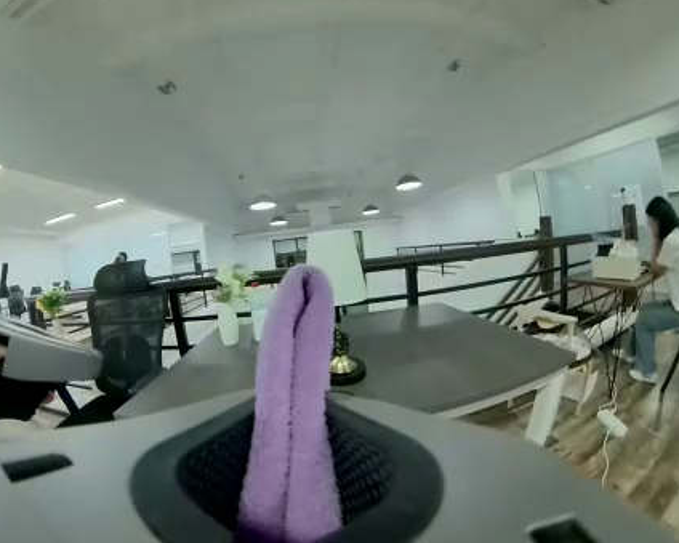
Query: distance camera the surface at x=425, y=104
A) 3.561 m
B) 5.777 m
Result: A)
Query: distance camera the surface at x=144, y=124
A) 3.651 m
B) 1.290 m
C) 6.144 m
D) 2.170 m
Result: D)
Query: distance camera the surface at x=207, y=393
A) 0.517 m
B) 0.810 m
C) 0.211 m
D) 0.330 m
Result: A)
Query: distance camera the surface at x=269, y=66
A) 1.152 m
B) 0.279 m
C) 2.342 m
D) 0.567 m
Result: C)
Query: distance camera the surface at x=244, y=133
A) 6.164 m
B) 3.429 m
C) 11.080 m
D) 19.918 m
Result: B)
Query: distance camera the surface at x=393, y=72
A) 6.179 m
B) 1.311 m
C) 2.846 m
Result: C)
